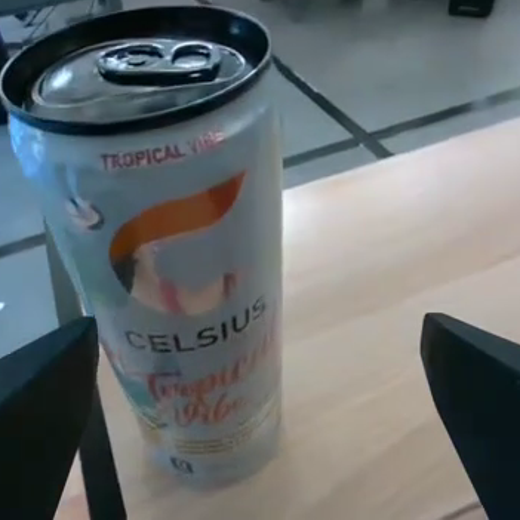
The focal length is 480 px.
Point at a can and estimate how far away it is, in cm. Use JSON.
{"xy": [144, 125], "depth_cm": 9.4}
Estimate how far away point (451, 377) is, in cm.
9.4
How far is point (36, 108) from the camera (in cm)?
10.2
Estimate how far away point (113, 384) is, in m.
0.225
